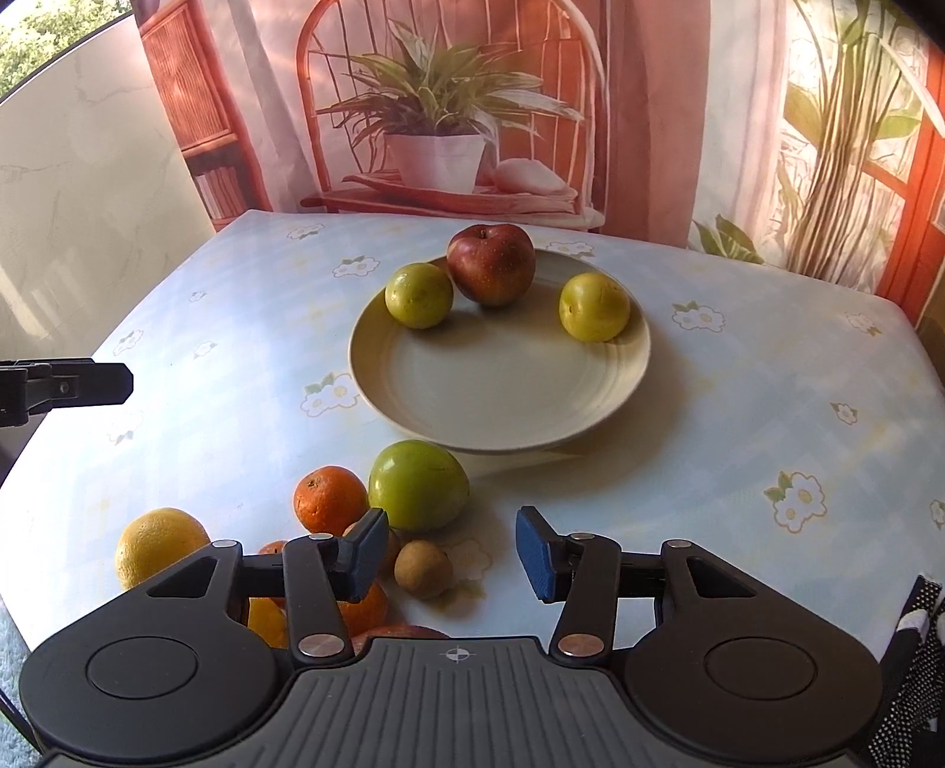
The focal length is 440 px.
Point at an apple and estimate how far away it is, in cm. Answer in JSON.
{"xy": [490, 260], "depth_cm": 28.2}
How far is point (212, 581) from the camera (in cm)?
6.9
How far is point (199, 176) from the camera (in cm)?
64.0
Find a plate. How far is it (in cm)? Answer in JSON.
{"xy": [503, 380], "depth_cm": 27.9}
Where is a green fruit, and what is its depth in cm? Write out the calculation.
Position in the image: (418, 484)
Opposite edges: (371, 471), (464, 504)
Apparent span = √((464 − 371)² + (504 − 471)²) = 99 px
True span ≈ 4.7 cm
Depth = focal length × true span ÷ apparent span = 440 × 4.7 ÷ 99 = 20.9 cm
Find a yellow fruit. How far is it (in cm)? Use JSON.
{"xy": [162, 537], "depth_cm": 18.5}
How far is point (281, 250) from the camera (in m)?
0.456
